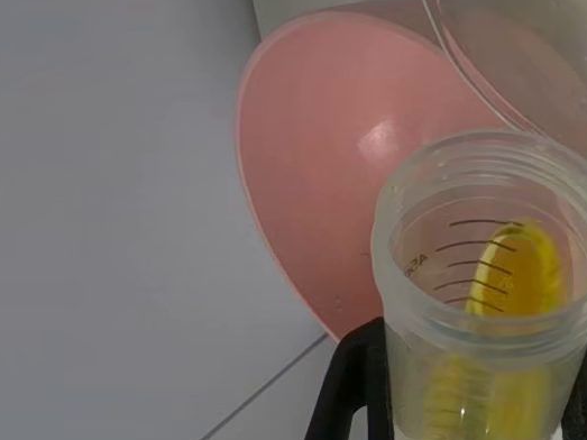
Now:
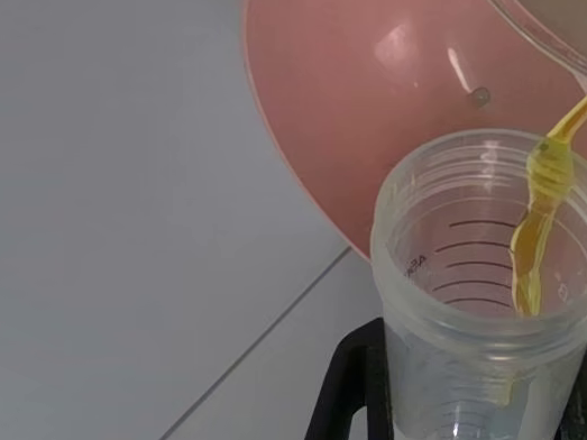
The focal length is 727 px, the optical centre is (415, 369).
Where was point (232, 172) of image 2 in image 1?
[213, 254]
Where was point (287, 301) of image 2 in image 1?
[254, 385]
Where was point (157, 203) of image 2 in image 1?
[138, 277]
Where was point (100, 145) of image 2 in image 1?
[90, 216]
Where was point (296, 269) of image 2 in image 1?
[265, 355]
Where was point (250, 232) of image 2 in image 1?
[224, 314]
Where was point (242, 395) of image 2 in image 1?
out of view
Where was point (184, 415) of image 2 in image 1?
out of view
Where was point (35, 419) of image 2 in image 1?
out of view
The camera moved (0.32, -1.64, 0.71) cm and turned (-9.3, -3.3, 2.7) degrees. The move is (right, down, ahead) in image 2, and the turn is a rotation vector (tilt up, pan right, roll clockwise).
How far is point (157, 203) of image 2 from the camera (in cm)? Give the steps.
In image 1: (138, 277)
Lens distortion: small
Corrected for the turn = (138, 277) rotated by (9.3, 3.3, -2.7) degrees = (170, 169)
Parallax in y = 169 − 203 = -34 px
Pixels from centre = 169 − 369 = -200 px
Depth = (focal length × move down − pixels from centre × move ahead) / parallax = (727 × (-1.64) − (-200) × 0.71) / (-34) = (-1192.28 − (-142)) / (-34) = -1050.28 / (-34) = 30.9 cm
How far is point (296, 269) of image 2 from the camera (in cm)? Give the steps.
In image 1: (265, 355)
Lens distortion: small
Corrected for the turn = (265, 355) rotated by (9.3, 3.3, -2.7) degrees = (303, 243)
Parallax in y = 243 − 269 = -26 px
Pixels from centre = 243 − 369 = -126 px
Depth = (focal length × move down − pixels from centre × move ahead) / parallax = (727 × (-1.64) − (-126) × 0.71) / (-26) = (-1192.28 − (-89.46)) / (-26) = -1102.82 / (-26) = 42.4 cm
